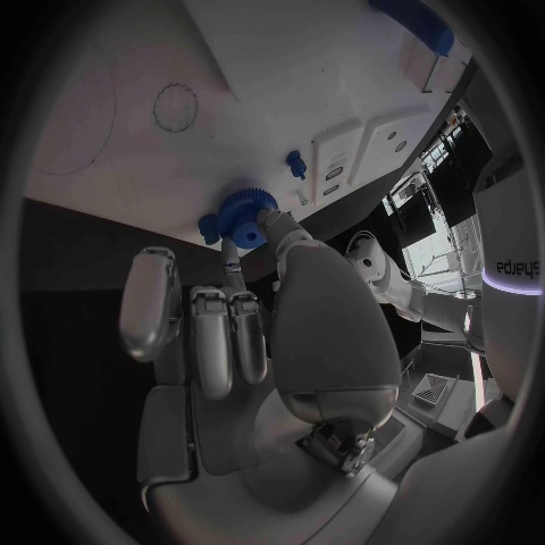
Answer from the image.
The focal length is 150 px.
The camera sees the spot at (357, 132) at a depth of 10.6 centimeters.
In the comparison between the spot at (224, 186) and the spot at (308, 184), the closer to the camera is the spot at (224, 186).
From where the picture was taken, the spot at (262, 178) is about 13.6 centimeters away.
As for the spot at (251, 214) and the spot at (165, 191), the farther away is the spot at (251, 214).
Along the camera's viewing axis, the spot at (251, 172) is 12.2 centimeters out.
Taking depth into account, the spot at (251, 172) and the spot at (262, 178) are 1.7 centimeters apart.
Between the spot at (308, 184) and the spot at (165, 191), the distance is 15.7 centimeters.
